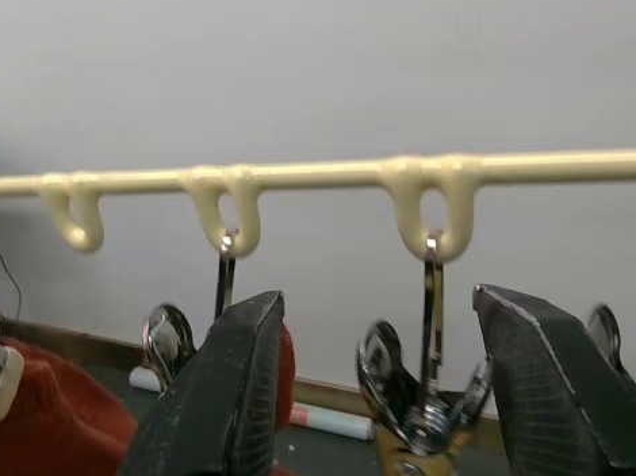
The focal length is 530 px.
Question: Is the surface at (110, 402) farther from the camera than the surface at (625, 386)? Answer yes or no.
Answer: yes

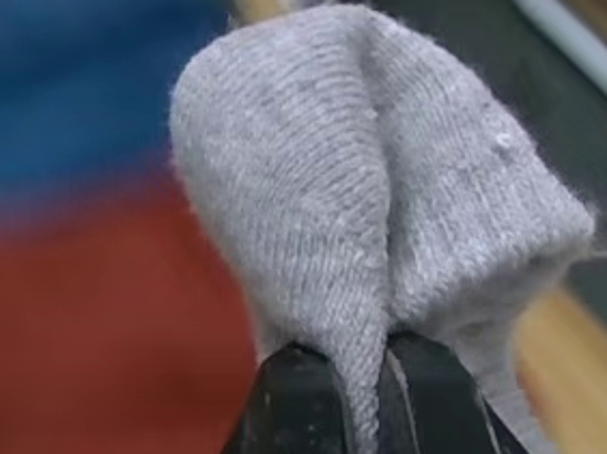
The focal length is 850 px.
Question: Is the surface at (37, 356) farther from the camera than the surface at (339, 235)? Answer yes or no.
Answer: yes

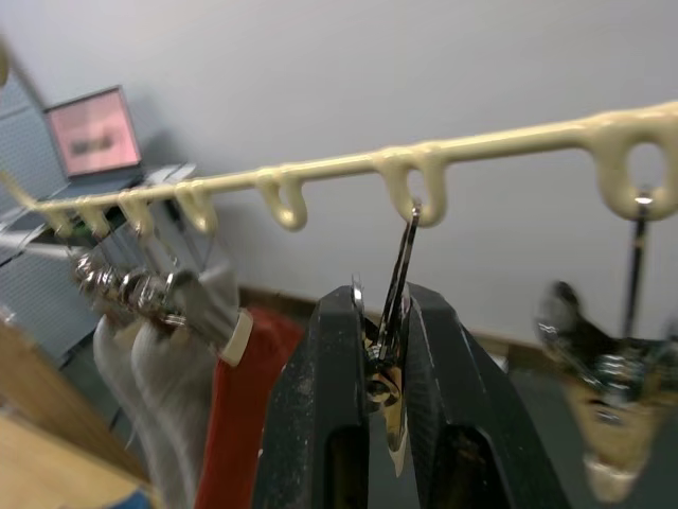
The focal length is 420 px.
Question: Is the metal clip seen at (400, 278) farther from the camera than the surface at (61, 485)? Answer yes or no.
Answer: no

